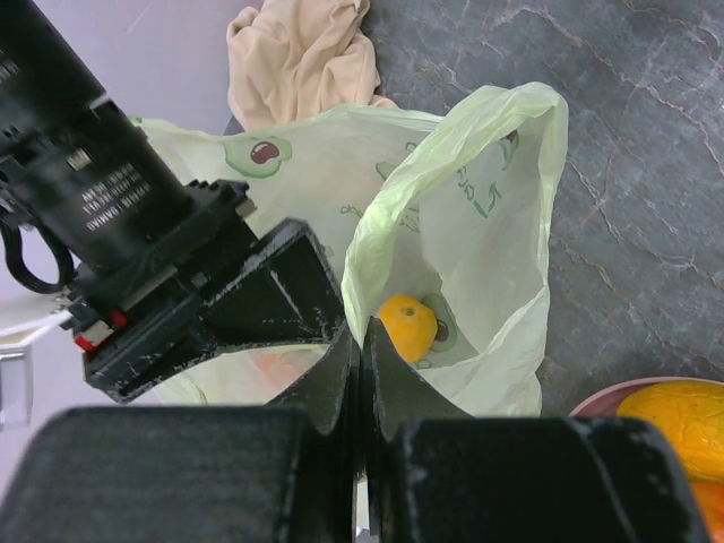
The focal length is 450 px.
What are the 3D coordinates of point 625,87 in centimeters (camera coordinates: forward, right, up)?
(30.0, 17.5, 12.7)

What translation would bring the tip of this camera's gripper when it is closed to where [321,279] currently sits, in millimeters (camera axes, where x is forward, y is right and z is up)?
(59, -20, 15)

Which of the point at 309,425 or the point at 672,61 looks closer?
the point at 309,425

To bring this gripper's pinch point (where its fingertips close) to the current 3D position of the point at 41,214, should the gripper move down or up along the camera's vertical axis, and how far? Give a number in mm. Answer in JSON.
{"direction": "up", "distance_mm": 42}

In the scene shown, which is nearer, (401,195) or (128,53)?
(401,195)

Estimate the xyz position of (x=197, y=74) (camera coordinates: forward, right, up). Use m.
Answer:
(0.596, -0.232, 0.270)

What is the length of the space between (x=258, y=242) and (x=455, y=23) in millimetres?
298

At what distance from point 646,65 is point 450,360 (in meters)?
0.277

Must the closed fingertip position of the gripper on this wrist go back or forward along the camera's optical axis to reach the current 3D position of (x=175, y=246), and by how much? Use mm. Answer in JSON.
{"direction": "forward", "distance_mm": 34}

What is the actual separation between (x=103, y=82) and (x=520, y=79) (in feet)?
1.639

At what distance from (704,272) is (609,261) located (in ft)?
0.187

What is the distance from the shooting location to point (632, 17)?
29.1cm

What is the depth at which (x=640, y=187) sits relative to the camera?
0.993 feet

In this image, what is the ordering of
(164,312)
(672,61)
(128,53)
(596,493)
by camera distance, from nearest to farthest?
(596,493) → (164,312) → (672,61) → (128,53)

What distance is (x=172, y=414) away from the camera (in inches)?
1.31

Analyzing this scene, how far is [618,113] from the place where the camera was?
1.001ft

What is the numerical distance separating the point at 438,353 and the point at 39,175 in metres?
0.342

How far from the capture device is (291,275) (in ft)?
0.648

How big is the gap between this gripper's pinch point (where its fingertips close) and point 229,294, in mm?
66

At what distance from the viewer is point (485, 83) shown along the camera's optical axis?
368 mm

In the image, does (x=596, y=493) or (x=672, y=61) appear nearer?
(x=596, y=493)

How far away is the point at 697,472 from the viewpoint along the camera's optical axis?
235mm

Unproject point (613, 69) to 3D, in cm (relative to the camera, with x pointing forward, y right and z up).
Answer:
(30.3, 16.9, 14.1)

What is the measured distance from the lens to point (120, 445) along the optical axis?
0.031 m

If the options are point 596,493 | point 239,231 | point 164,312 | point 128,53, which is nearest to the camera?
point 596,493

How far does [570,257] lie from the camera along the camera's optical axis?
1.123 ft

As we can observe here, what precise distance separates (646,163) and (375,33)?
284 mm
